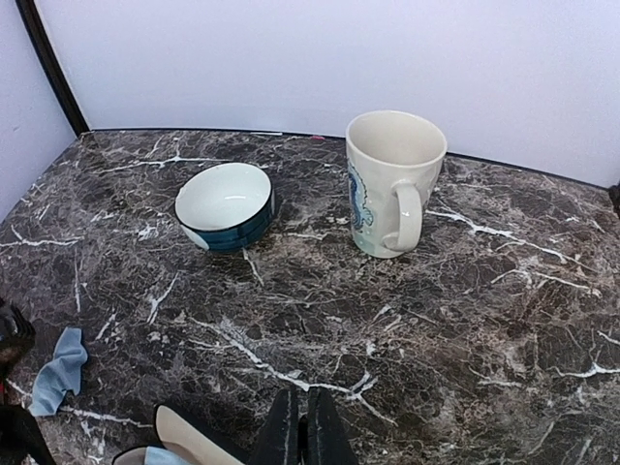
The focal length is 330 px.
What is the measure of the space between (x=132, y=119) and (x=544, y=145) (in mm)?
813

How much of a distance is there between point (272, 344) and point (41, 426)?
0.955ft

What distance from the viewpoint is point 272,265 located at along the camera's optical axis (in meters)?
0.371

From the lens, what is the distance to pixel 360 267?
360 mm

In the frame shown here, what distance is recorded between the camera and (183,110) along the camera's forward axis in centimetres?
59.5

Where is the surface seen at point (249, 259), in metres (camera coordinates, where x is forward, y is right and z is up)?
(0.380, -0.059, -0.030)

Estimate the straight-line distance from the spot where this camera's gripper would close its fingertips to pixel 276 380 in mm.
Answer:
211

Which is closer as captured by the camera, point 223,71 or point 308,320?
point 308,320

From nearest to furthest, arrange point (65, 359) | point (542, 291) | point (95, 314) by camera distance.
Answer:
point (65, 359) < point (542, 291) < point (95, 314)

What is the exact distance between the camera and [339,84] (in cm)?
47.8

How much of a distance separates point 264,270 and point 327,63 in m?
0.319

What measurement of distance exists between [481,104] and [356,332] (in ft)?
1.254

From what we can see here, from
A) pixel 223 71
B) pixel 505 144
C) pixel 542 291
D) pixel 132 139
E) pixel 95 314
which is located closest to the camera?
pixel 542 291

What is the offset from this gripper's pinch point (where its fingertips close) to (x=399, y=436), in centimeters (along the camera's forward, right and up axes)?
(14.8, 8.5, -12.3)

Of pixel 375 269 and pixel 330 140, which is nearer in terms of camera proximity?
pixel 375 269

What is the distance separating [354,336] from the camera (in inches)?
12.13

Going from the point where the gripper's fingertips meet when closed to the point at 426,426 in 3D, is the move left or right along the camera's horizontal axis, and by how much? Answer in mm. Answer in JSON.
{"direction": "right", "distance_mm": 110}

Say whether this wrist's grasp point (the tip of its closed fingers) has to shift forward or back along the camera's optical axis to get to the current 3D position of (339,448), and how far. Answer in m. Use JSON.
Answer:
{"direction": "back", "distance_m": 0.031}

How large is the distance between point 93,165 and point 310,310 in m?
0.520

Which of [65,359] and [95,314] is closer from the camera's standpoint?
[65,359]

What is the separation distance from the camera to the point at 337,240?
15.22 inches

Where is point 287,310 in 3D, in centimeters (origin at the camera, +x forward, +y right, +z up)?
(33.4, -1.4, -7.9)

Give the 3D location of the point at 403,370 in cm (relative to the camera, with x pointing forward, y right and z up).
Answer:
(28.1, 9.5, -12.7)

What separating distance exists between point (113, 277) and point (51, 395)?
17.0cm

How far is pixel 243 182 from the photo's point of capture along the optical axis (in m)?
0.397

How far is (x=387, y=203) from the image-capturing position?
0.288 metres

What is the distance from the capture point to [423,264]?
1.161ft
